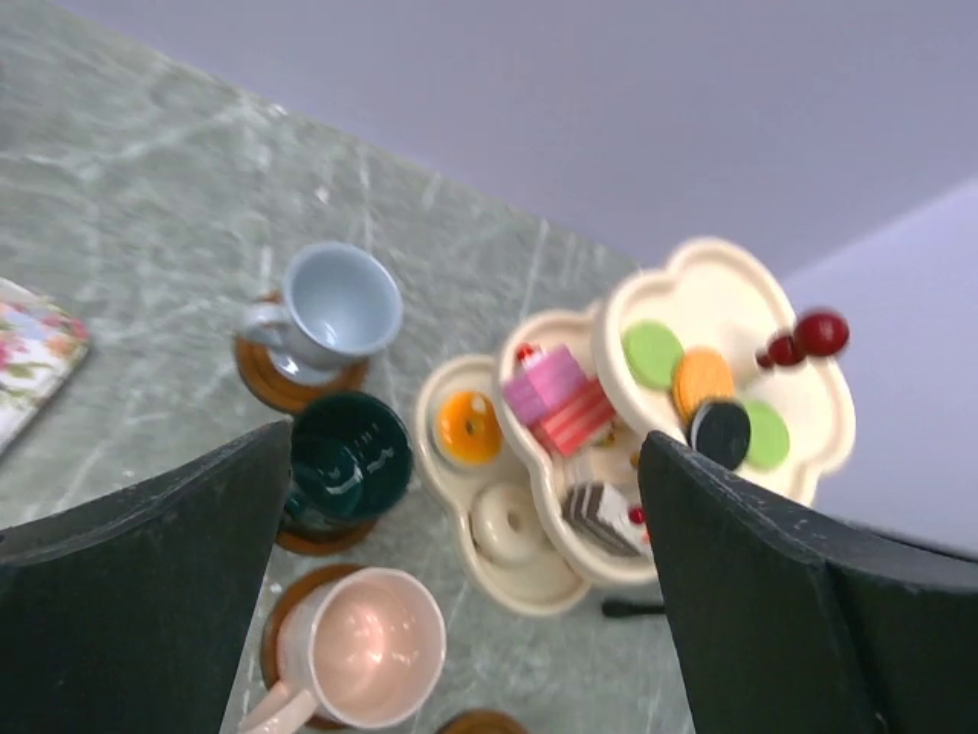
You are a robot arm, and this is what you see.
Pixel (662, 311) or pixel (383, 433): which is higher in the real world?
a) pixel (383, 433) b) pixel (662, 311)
b)
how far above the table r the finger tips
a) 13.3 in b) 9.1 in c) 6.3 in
a)
